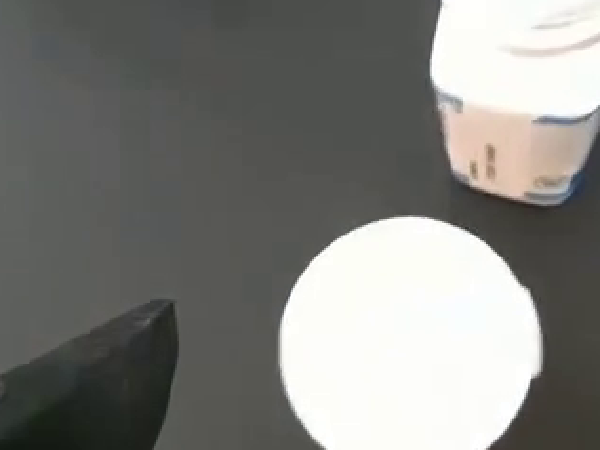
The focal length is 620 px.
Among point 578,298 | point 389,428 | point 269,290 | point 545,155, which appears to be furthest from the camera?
point 269,290

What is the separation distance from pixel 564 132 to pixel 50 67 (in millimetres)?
193

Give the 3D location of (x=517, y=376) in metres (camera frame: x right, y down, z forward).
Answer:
(0.036, 0.025, 0.101)

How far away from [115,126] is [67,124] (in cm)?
2.0

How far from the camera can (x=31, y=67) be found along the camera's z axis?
0.242 m

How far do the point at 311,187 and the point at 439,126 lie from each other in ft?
0.143

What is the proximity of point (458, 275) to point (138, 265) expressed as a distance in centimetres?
12.4

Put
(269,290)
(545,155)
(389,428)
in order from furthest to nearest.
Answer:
(269,290)
(545,155)
(389,428)

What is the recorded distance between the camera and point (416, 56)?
0.197m

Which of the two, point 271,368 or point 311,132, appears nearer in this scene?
point 271,368

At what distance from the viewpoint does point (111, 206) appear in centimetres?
21.2

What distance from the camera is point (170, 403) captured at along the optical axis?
18.5 centimetres

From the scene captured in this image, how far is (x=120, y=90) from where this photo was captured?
22.7cm

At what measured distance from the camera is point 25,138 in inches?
9.13

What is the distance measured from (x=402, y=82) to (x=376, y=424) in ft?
0.405

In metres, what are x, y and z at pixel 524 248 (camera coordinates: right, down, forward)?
(0.063, 0.007, 0.170)

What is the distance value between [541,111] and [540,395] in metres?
0.079

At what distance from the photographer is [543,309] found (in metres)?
0.164

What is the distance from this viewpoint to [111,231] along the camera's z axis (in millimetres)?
209

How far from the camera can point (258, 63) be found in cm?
21.4

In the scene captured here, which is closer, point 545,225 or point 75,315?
point 545,225

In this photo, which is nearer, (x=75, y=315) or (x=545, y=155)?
(x=545, y=155)

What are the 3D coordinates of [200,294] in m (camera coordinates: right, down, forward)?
(-0.030, 0.021, 0.193)
